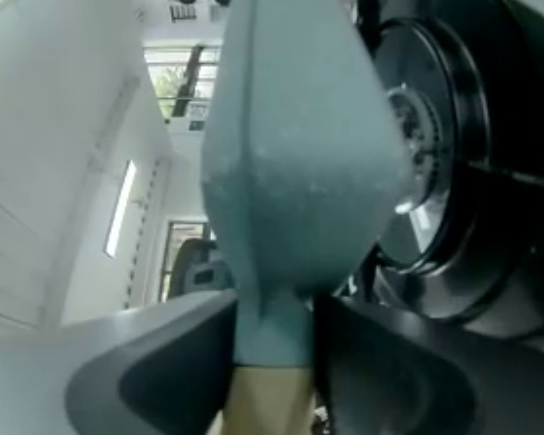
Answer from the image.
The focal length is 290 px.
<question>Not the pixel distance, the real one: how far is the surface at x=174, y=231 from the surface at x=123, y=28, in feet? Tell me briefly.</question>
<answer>~9.9 feet</answer>
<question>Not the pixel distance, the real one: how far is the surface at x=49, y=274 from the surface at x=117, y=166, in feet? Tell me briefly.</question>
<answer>~4.9 feet</answer>
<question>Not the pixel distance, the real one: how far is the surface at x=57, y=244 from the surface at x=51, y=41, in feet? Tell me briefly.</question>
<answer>~6.1 feet</answer>
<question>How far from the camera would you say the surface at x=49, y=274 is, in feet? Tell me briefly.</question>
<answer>Roughly 7.8 feet.</answer>
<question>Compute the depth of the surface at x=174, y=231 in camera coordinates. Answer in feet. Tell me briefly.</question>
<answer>I'd estimate 14.8 feet.</answer>
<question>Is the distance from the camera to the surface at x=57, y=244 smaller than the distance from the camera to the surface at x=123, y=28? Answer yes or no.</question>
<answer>Yes</answer>
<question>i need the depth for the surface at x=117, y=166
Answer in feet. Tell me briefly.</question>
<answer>It's 10.9 feet away.</answer>
